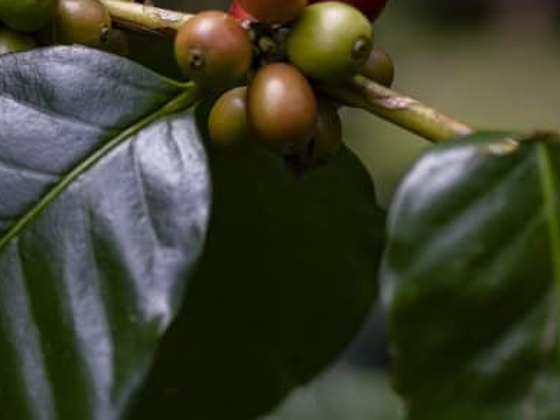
(1) Please tell me the depth of the green coffee cherry near x=329, y=41 as seen from the camera. Report lengths in m. Round it. Answer in JSON.
Solution: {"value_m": 0.27}
(2) Please tell me the depth of the cluster of berries near x=287, y=46 as seen from the camera. Report lengths in m. Round it. Answer in JSON.
Solution: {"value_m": 0.28}
(3) Please tell me the depth of point x=498, y=191 as seen from the camera. Report lengths in m. Round it. Answer in JSON.
Solution: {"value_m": 0.25}
(4) Please tell me the depth of point x=80, y=218 as seen from the camera. Report lengths in m. Round it. Answer in JSON.
Solution: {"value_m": 0.27}
